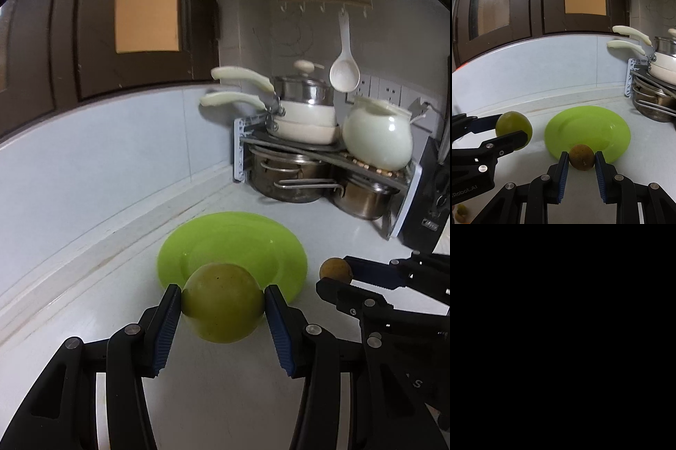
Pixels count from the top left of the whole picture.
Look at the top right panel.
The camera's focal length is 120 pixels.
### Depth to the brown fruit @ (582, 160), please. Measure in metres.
Maybe 0.109 m.

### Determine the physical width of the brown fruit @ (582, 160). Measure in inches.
The brown fruit @ (582, 160): about 1.0 in.

